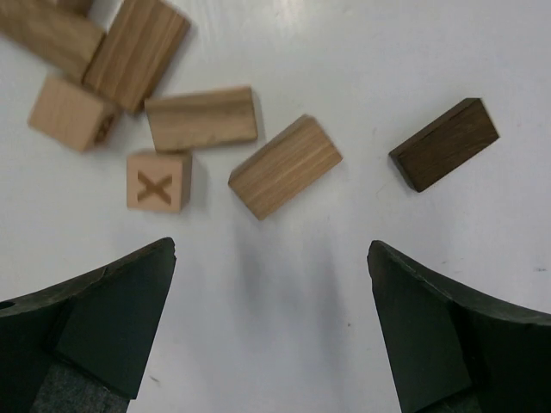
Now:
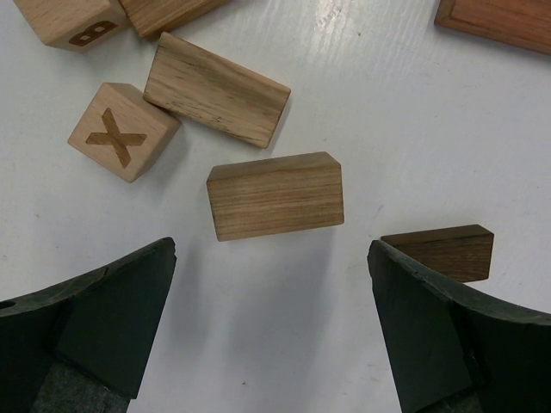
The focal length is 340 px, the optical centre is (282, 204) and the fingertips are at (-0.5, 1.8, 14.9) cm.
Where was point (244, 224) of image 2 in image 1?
[271, 199]
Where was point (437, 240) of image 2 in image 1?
[434, 130]
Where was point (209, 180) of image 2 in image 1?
[229, 181]
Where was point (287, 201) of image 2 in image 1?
[291, 166]
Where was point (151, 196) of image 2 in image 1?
[202, 217]
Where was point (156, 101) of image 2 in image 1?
[166, 149]
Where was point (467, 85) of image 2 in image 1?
out of view
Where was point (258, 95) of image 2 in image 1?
[229, 102]
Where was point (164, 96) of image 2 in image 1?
[169, 142]
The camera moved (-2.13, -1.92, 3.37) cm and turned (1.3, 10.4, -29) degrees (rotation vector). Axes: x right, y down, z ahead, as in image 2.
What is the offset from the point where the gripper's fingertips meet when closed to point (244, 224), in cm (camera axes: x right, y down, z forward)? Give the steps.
Same point in image 1: (271, 199)
Lens distortion: small
Corrected for the turn = (271, 199) rotated by (-1.3, -10.4, 29) degrees = (213, 186)
Disparity in y = 186 - 224 = -38 px
Pixels from centre = 186 - 204 = -18 px
Depth = (focal length * move down - pixels from centre * move ahead) / disparity = (340 * (-1.92) - (-18) * 3.37) / (-38) = (-652.8 - (-60.66)) / (-38) = -592.14 / (-38) = 15.6 cm
Right of the camera = (x - centre x) * depth / focal length = (244 - 282) * 15.6 / 340 = -1.7 cm
Down from the camera = (y - centre y) * depth / focal length = (224 - 204) * 15.6 / 340 = 0.9 cm
From the fingertips = (right, down, depth) - fingertips = (-1.7, 0.9, 15.6) - (-0.5, 1.8, 14.9) = (-1.2, -0.9, 0.7) cm
Between the fingers? maybe
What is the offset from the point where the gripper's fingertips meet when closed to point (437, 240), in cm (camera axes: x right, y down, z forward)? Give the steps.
Same point in image 1: (434, 130)
Lens distortion: small
Corrected for the turn = (434, 130) rotated by (-1.3, -10.4, 29) degrees = (380, 205)
Disparity in x = 380 - 437 = -57 px
Pixels from centre = 380 - 282 = 98 px
Depth = (focal length * move right - pixels from centre * move ahead) / disparity = (340 * (-2.13) - 98 * 3.37) / (-57) = (-724.2 - 330.26) / (-57) = -1054.46 / (-57) = 18.5 cm
Right of the camera = (x - centre x) * depth / focal length = (437 - 282) * 18.5 / 340 = 8.4 cm
Down from the camera = (y - centre y) * depth / focal length = (240 - 204) * 18.5 / 340 = 2.0 cm
From the fingertips = (right, down, depth) - fingertips = (8.4, 2.0, 18.5) - (-0.5, 1.8, 14.9) = (8.9, 0.2, 3.6) cm
Between the fingers? no
